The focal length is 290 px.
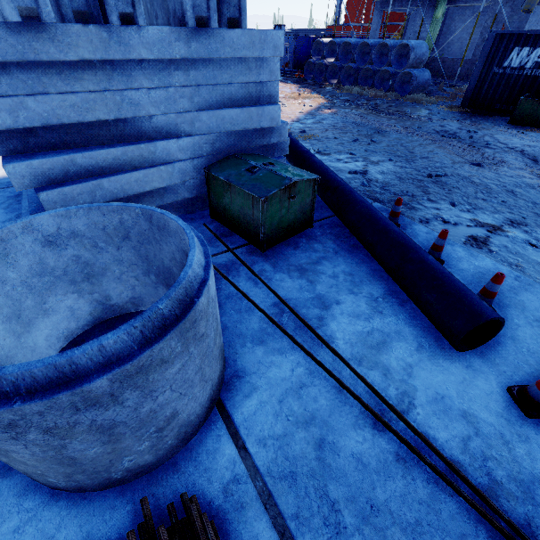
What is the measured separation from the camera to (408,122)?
1021 centimetres

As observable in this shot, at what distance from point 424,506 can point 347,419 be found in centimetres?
67

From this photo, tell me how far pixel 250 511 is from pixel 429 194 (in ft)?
18.9

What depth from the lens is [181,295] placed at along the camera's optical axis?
1564mm

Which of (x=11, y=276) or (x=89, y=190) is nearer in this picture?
(x=11, y=276)

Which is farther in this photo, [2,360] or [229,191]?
[229,191]

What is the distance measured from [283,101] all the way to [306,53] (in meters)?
10.4

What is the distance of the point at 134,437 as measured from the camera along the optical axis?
162 centimetres

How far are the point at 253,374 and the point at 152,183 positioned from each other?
3.08 m

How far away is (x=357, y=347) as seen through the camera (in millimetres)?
2793

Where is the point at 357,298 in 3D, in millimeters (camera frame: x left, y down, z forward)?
(-1019, 325, 3322)

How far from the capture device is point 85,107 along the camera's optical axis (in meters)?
3.37

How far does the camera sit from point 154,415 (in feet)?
5.36

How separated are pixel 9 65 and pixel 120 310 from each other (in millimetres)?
2716

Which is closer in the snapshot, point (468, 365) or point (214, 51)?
point (468, 365)

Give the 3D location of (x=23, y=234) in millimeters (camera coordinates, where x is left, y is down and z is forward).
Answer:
(1830, -262, 2102)

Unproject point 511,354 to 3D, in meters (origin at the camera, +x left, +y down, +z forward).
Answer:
(-2.34, 0.81, 2.77)

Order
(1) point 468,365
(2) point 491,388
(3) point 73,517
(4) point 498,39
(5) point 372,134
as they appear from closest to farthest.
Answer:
(3) point 73,517, (2) point 491,388, (1) point 468,365, (5) point 372,134, (4) point 498,39

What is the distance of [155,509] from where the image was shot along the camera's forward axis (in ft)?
5.89

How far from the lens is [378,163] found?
6.74m

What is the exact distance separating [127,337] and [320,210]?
4.19 metres

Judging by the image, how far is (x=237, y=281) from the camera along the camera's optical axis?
3.50 meters

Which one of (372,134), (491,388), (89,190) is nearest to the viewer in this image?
(491,388)
